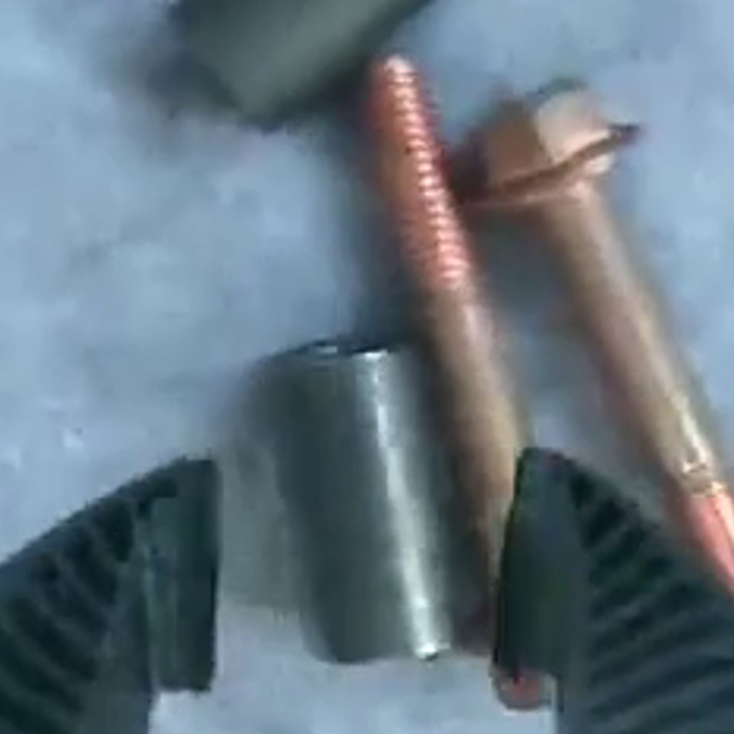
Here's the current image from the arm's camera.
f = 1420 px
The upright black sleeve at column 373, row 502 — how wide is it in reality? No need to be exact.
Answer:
approx. 2 centimetres
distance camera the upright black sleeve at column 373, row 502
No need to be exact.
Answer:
approx. 16 centimetres
